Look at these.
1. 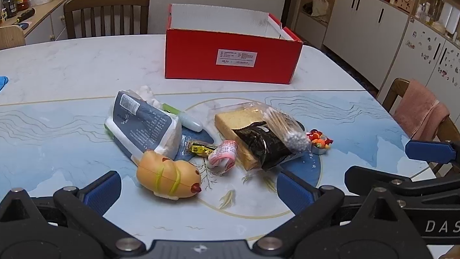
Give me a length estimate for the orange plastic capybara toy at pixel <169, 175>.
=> ~7.7 cm
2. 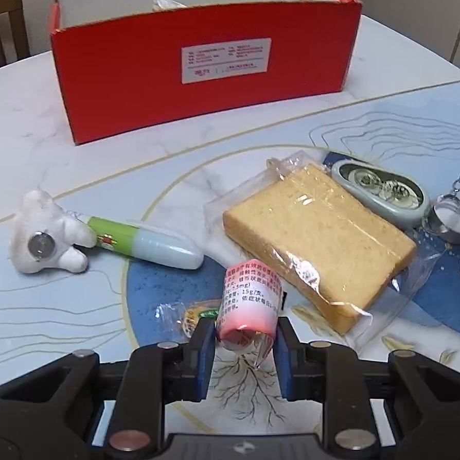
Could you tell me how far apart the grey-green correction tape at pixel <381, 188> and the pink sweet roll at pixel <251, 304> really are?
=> ~19.0 cm
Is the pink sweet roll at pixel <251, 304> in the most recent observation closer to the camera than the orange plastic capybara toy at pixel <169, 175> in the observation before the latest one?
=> yes
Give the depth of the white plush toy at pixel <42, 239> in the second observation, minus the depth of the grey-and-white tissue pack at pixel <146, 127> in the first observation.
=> -10.2 cm
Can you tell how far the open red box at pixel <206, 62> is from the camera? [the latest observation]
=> ~30.5 cm
